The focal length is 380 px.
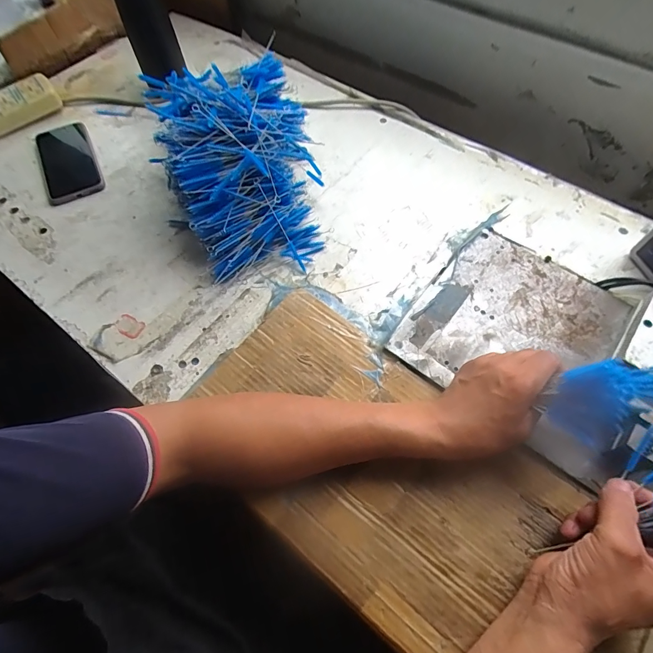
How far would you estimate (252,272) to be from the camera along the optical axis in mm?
497

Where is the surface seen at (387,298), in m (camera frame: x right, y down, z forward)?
(0.076, -0.034, 0.478)

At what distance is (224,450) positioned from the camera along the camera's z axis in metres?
0.333

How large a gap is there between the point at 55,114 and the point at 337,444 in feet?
2.448

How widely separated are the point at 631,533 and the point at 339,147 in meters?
0.584

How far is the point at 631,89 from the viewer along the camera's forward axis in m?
0.538

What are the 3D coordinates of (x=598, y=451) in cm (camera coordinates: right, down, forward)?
(26.0, 12.0, 36.7)

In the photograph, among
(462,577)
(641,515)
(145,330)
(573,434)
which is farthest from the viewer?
(145,330)

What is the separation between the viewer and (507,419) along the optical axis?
330 millimetres

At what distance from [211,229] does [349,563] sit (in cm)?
38.8

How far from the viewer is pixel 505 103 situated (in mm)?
642

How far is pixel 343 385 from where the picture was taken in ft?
1.389

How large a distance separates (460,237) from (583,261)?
0.523ft

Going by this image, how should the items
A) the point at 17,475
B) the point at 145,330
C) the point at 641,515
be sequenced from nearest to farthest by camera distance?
1. the point at 17,475
2. the point at 641,515
3. the point at 145,330

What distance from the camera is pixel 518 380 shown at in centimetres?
33.0

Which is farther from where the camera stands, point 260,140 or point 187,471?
point 260,140

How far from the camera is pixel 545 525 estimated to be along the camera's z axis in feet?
1.162

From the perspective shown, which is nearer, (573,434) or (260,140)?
(573,434)

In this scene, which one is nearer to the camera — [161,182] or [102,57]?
[161,182]

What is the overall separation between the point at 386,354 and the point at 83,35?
925mm

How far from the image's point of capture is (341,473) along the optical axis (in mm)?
377

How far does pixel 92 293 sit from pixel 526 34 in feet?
2.341

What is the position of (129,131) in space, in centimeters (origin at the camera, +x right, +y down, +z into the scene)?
(-32.8, -32.4, 63.7)
